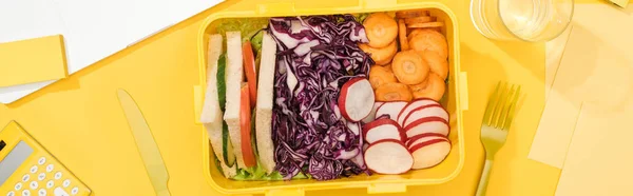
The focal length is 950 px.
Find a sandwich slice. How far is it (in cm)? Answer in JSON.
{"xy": [217, 108], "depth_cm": 71.3}
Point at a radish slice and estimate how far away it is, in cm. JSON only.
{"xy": [388, 157], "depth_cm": 72.4}
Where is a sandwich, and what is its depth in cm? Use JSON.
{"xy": [241, 105], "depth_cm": 70.9}
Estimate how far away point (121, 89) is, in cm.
77.4
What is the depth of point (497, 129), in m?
0.763
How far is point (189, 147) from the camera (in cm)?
77.3
